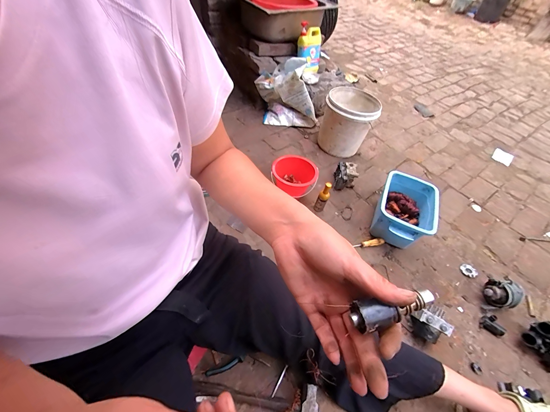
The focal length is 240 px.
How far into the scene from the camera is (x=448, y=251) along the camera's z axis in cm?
94.9

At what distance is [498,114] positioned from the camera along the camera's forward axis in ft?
5.84

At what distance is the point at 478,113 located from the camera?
179.0 centimetres

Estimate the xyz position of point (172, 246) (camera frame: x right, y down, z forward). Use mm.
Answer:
(-143, 57, 331)

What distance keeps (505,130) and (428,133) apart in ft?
2.09

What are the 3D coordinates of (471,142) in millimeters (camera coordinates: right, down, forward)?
(1272, -414, 1533)

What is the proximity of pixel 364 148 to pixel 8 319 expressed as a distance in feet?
4.75

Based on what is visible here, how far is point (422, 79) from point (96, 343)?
103.43 inches

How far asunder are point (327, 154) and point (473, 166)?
0.85 metres

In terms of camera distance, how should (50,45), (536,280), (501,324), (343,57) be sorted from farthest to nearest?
(343,57)
(536,280)
(501,324)
(50,45)

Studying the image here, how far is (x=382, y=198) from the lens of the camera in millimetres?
887

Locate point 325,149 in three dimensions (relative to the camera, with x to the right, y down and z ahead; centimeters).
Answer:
(27.2, -30.1, 126.9)

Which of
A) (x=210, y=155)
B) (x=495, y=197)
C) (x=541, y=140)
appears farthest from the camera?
(x=541, y=140)

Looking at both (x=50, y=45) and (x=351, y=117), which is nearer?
(x=50, y=45)

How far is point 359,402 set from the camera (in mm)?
573

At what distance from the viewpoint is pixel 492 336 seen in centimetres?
73.9

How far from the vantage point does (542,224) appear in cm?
107.4

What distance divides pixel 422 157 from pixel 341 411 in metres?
1.30

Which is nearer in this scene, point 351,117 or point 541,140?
point 351,117

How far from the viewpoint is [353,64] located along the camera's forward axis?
2115 millimetres

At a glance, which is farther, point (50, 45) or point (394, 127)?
point (394, 127)

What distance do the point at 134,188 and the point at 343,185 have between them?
3.154 feet

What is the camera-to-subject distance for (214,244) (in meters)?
0.48
